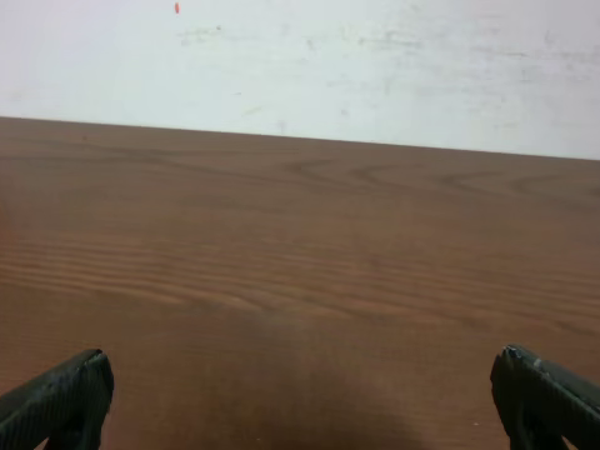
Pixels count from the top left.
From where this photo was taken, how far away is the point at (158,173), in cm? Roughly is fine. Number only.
51

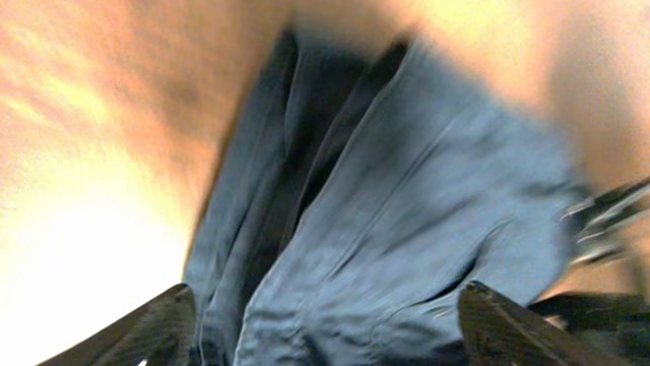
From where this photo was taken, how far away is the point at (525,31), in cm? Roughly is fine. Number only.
28

